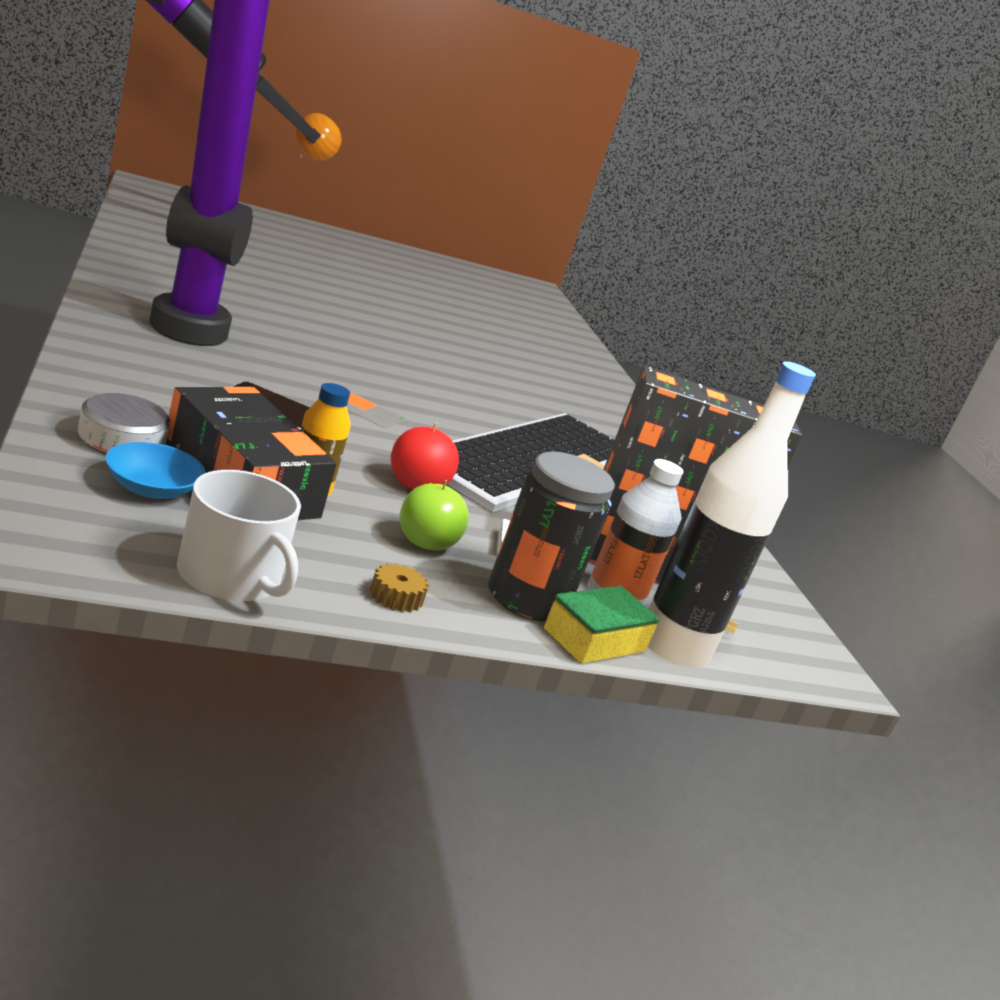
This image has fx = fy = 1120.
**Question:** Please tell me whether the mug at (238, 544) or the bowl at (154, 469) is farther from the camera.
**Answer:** The bowl.

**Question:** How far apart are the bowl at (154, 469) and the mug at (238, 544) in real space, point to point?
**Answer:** Around 8.7 inches.

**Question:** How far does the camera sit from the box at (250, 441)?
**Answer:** Around 42.2 inches.

